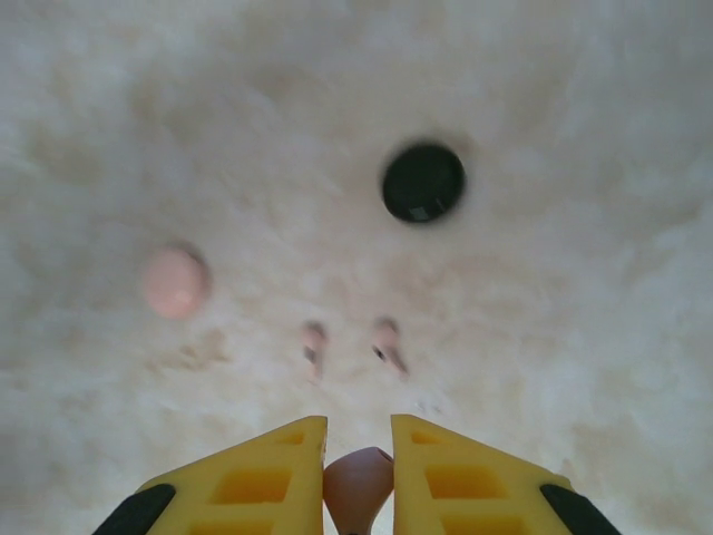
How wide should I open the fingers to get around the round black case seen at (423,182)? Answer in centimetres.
4.8 centimetres

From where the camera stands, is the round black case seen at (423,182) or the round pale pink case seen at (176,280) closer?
the round black case

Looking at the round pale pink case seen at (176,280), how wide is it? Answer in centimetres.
4.9 centimetres

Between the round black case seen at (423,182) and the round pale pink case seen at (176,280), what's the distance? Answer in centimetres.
18.2 centimetres

